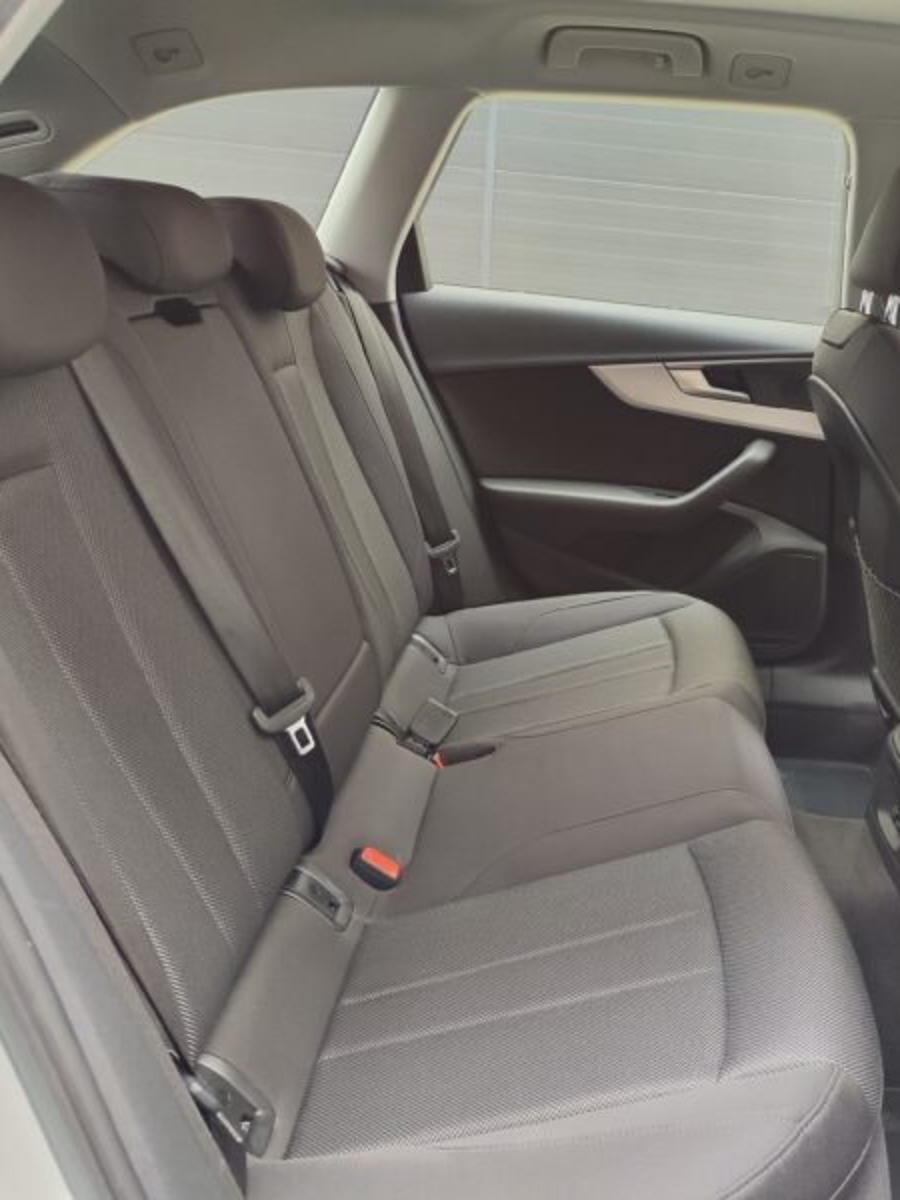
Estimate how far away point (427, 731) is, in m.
1.484
